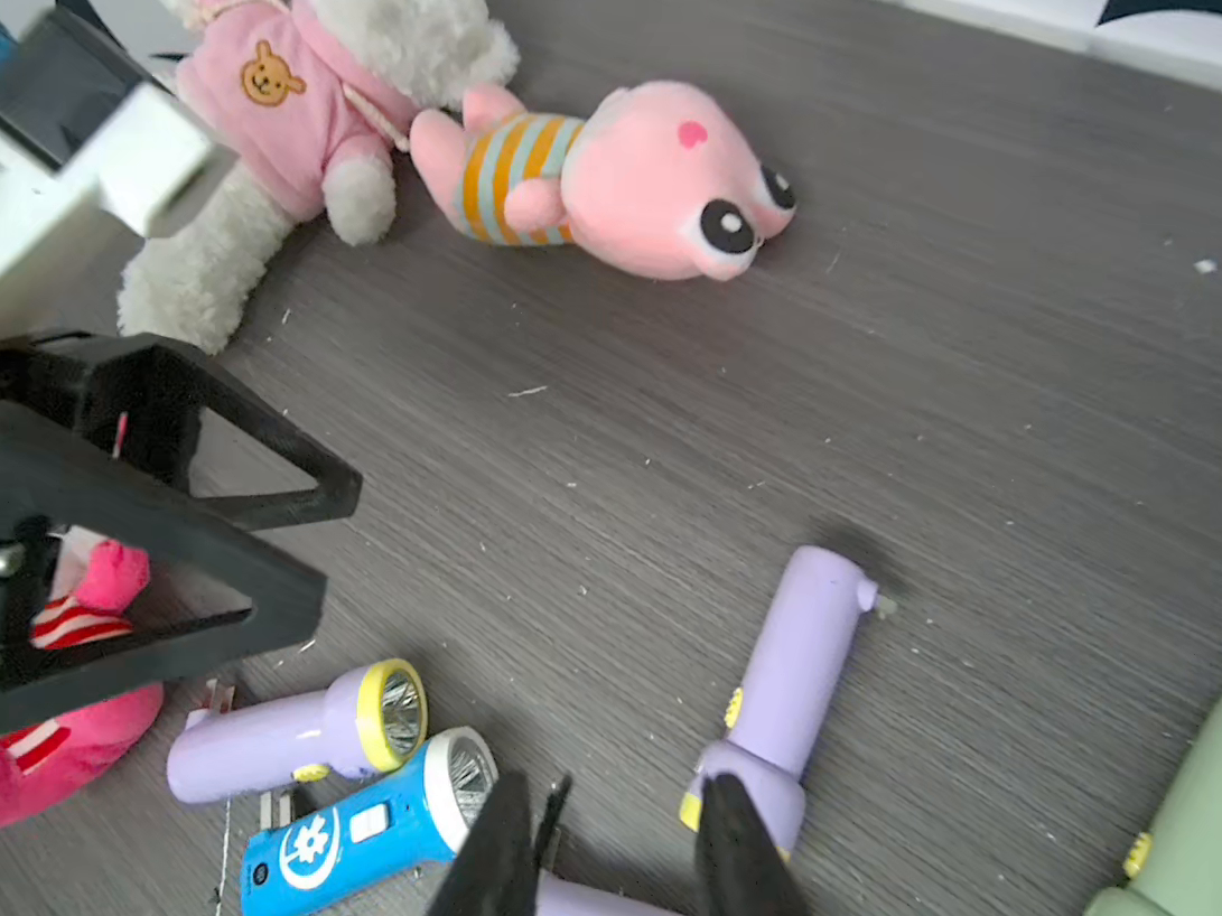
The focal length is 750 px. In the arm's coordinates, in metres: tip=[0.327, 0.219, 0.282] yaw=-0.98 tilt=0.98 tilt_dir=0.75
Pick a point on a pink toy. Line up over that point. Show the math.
Pink toy: pixel (645, 183)
Going straight down, the gripper lands at: (781, 815)
Error right in the image ≈ -0.038 m
Error up in the image ≈ 0.254 m
Image right, in the arm's axes = (cos(yaw), sin(yaw)) = (cos(-0.98), sin(-0.98)) = (0.557, -0.830)
Image up, in the arm's axes = (-sin(yaw), cos(yaw)) = (0.830, 0.557)
Move = error right × image right + error up × image up = -0.038 × (0.557, -0.830) + 0.254 × (0.830, 0.557) = (0.190, 0.173) m
New position = tip + move = (0.327, 0.219) + (0.190, 0.173) = (0.517, 0.392) m
Distance to move = √(0.190² + 0.173²) = 0.257 m
Lined up already (within 0.02 m)? 0.257 ≥ 0.02, so no
